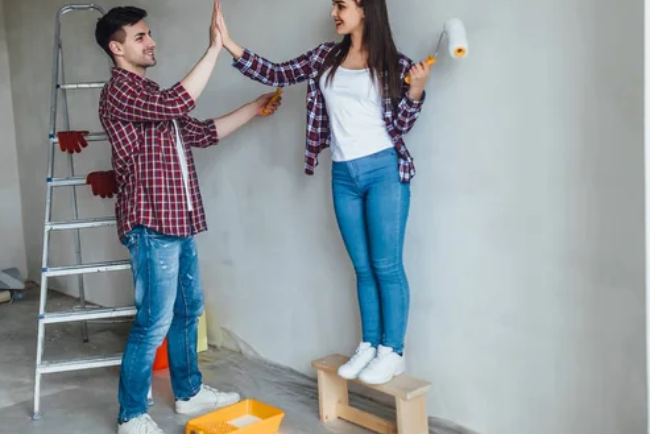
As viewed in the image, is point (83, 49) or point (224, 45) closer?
point (224, 45)

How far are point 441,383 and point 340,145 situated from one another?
979mm

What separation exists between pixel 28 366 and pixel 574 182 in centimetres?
294

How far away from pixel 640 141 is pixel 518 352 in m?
0.85

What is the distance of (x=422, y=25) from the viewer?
2.86 meters

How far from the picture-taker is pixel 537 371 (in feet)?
8.80

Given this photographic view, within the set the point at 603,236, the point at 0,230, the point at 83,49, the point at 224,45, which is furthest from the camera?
the point at 0,230

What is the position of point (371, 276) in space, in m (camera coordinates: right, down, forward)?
(0.17, 0.22, 2.98)

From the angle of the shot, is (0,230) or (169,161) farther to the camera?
(0,230)

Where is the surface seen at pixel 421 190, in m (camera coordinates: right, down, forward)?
(0.36, -0.10, 2.98)

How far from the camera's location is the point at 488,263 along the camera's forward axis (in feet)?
9.11

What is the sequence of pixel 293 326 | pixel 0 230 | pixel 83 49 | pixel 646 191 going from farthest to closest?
pixel 0 230 > pixel 83 49 > pixel 293 326 > pixel 646 191

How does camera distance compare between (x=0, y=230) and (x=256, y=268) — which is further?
(x=0, y=230)

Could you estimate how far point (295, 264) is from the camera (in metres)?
3.63

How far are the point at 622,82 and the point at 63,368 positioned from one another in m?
2.51

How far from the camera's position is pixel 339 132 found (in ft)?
9.54

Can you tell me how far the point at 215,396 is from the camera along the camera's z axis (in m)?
3.40

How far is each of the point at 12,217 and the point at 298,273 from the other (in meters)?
3.28

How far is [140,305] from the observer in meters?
3.00

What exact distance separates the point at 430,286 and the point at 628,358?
81 cm

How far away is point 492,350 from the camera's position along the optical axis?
281 cm

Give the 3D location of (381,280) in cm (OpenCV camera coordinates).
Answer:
(21, 23, 291)

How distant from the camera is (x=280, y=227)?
3688 mm
